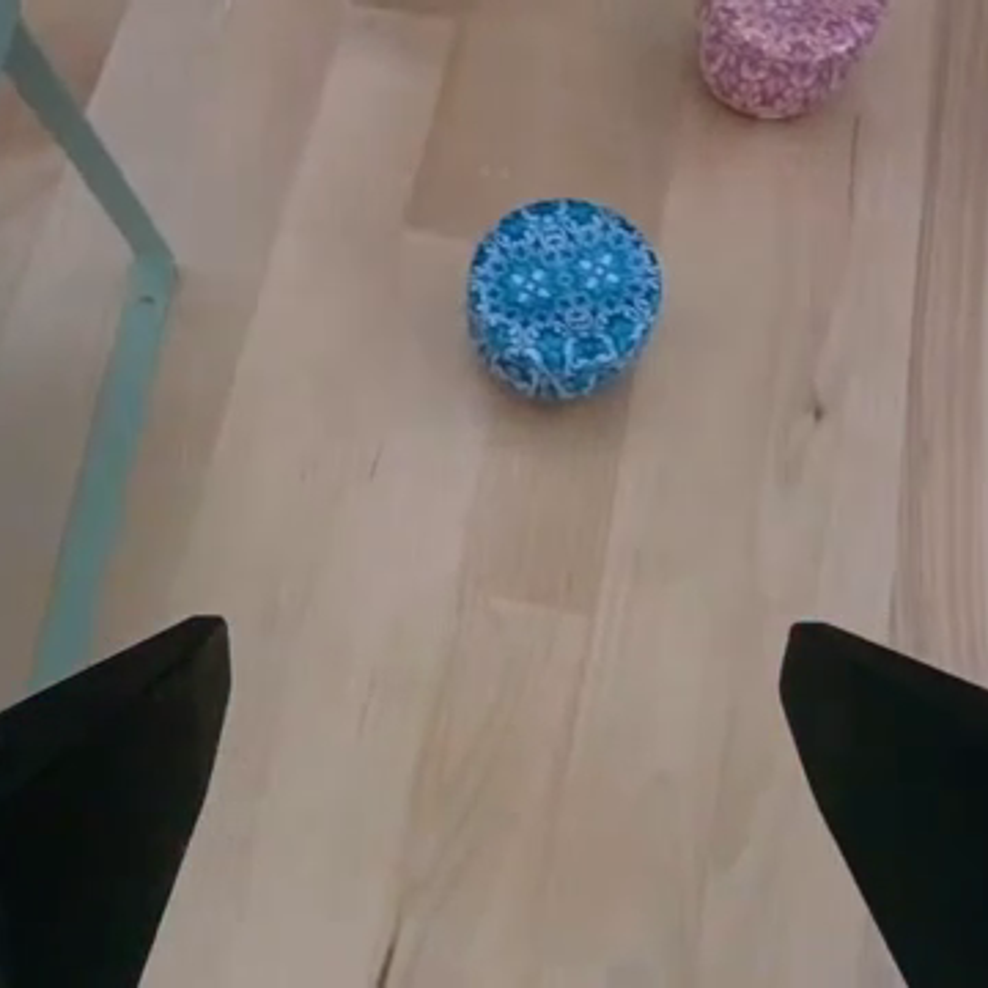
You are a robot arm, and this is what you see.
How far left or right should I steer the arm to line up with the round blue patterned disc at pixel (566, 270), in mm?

right: 37 millimeters

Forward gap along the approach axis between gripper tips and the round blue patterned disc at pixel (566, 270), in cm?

20 centimeters

